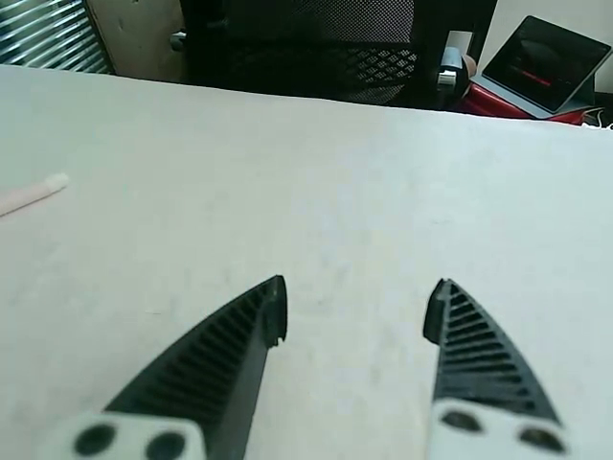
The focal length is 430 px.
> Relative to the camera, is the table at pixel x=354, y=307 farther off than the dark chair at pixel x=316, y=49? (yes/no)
no
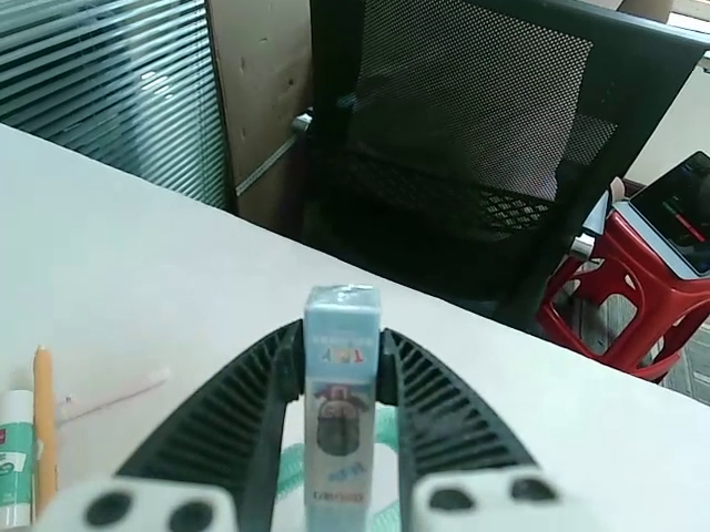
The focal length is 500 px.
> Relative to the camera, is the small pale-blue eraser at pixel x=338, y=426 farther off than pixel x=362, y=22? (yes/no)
no
